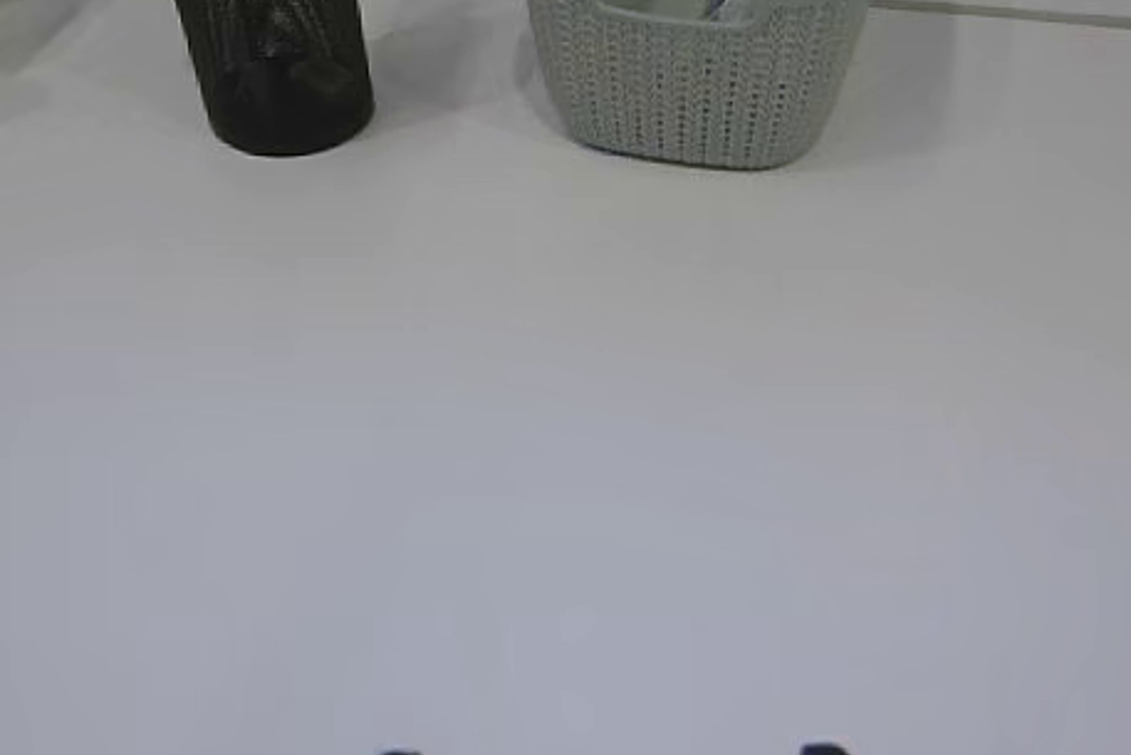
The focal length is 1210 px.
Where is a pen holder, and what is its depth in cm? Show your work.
Pixel: (273, 60)
Endpoints: (196, 70), (369, 70)
Apparent size = 369 - 196 = 173 px
Physical size ≈ 7.9 cm
Distance from the camera = focal length · physical size / apparent size = 1210 · 7.9 / 173 = 55.3 cm
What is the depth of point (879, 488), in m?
0.441
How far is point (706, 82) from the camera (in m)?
0.535
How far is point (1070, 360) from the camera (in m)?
0.484
